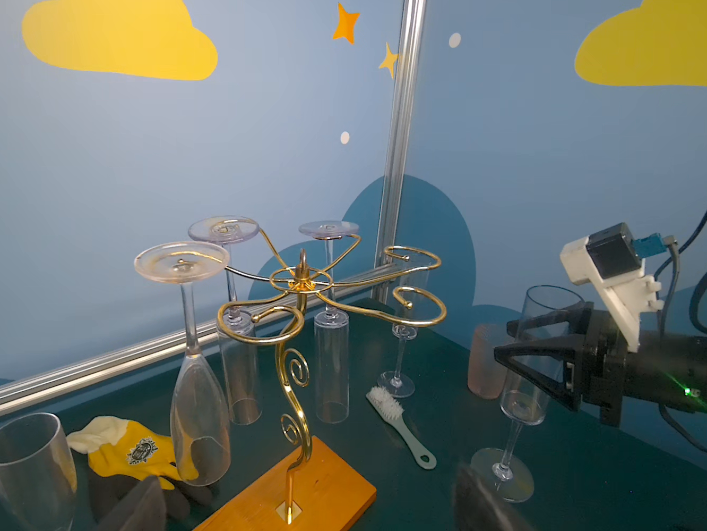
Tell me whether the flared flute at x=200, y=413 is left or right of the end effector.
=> left
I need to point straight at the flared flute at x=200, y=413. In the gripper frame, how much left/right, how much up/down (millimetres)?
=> 93 to the left, then 157 down
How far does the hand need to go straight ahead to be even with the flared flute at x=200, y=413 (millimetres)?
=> 183
